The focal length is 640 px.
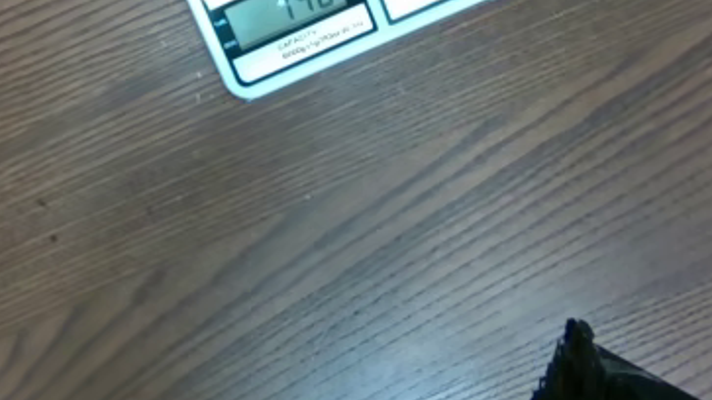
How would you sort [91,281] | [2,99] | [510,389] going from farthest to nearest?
[510,389] > [91,281] > [2,99]

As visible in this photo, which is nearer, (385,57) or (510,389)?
(385,57)

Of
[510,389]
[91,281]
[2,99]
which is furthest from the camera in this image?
[510,389]

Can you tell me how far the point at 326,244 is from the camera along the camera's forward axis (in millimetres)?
324

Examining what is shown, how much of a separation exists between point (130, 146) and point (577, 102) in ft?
0.718

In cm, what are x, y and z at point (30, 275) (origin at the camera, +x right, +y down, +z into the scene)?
(-16.6, 4.0, 30.8)

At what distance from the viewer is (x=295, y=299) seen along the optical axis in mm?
328

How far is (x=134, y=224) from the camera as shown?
1.016 feet

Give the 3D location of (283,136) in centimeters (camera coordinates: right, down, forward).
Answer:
(-3.6, -3.1, 31.0)

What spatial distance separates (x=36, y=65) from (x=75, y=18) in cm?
3.0

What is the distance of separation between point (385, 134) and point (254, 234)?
8.2 centimetres

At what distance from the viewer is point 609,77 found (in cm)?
32.4

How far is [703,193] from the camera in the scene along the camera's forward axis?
0.342 m

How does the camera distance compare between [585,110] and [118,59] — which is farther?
[585,110]

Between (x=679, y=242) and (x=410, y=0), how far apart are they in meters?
0.182

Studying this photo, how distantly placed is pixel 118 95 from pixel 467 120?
0.171 metres

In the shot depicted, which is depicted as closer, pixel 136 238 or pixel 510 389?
pixel 136 238

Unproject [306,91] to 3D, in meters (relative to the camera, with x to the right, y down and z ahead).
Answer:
(-0.024, -0.053, 0.307)

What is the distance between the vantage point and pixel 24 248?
305mm

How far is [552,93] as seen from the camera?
0.322 m

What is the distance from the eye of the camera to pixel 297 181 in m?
0.315

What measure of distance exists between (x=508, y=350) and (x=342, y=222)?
0.108m

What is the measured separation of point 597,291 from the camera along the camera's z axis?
0.346 m
